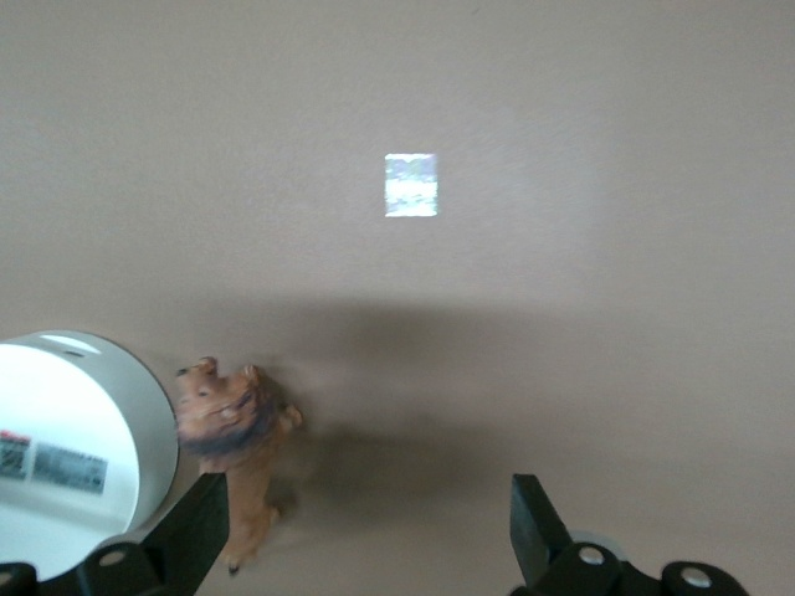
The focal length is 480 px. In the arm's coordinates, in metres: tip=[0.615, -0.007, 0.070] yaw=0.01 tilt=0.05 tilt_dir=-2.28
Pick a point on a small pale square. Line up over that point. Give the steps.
Small pale square: at (410, 183)
Going straight down, the gripper lands at: (385, 408)
Offset right in the picture ≈ 0.015 m
Offset up in the picture ≈ 0.110 m
Picture right, in the arm's axes = (cos(yaw), sin(yaw)) = (cos(0.01), sin(0.01)) = (1.000, 0.010)
Picture up, in the arm's axes = (-sin(yaw), cos(yaw)) = (-0.010, 1.000)
Move = offset right · picture right + offset up · picture up = 0.015 · (1.000, 0.010) + 0.110 · (-0.010, 1.000) = (0.014, 0.110) m
New position = tip + move = (0.615, -0.007) + (0.014, 0.110) = (0.629, 0.103) m
Length of the move = √(0.014² + 0.110²) = 0.111 m
Lined up before moving (within 0.02 m)? 0.111 ≥ 0.02, so no
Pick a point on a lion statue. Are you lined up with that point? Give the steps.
Lion statue: at (235, 453)
Going straight down, the gripper lands at: (385, 408)
Offset right in the picture ≈ -0.051 m
Offset up in the picture ≈ 0.006 m (measured in the arm's xy plane; from this camera angle, the point appears below the landing spot)
Picture right, in the arm's axes = (cos(yaw), sin(yaw)) = (cos(0.01), sin(0.01)) = (1.000, 0.010)
Picture up, in the arm's axes = (-sin(yaw), cos(yaw)) = (-0.010, 1.000)
Move = offset right · picture right + offset up · picture up = -0.051 · (1.000, 0.010) + 0.006 · (-0.010, 1.000) = (-0.051, 0.005) m
New position = tip + move = (0.615, -0.007) + (-0.051, 0.005) = (0.564, -0.002) m
Length of the move = √((-0.051)² + 0.005²) = 0.051 m
Lined up (within 0.02 m)? 0.051 ≥ 0.02, so no
